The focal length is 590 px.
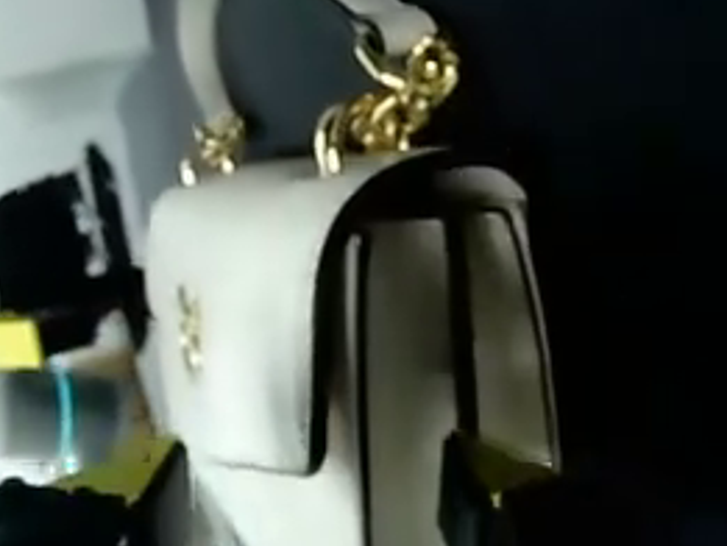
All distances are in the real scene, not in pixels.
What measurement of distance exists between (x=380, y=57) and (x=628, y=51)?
0.055 meters

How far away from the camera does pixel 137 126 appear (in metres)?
0.554

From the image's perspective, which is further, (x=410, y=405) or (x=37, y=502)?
(x=410, y=405)

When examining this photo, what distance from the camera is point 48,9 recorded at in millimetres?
374

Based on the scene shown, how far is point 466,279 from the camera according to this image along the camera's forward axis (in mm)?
119

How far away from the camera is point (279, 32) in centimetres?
20.4

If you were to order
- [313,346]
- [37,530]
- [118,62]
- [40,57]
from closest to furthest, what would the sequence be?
1. [37,530]
2. [313,346]
3. [40,57]
4. [118,62]

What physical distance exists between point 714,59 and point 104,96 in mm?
639

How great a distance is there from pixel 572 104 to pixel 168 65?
1.120 ft

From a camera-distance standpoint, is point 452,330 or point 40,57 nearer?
point 452,330

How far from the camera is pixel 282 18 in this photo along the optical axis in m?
0.199

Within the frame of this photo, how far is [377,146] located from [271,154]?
0.399 feet

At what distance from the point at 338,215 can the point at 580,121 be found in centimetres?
4.8

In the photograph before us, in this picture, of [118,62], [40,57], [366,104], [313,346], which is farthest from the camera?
[118,62]

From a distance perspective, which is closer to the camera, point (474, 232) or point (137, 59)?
point (474, 232)

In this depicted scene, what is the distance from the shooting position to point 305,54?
19.1 centimetres

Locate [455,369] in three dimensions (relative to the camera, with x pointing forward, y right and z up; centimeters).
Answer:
(11.8, 1.9, -1.9)

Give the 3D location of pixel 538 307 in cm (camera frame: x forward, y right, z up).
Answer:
(11.2, 3.4, -0.7)

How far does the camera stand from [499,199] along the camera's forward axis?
11.6cm

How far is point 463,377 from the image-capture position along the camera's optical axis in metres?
0.117

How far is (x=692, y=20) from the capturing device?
0.246ft

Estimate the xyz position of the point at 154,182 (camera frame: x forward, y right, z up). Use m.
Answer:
(0.528, -0.196, 0.084)

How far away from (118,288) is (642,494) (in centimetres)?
35.2
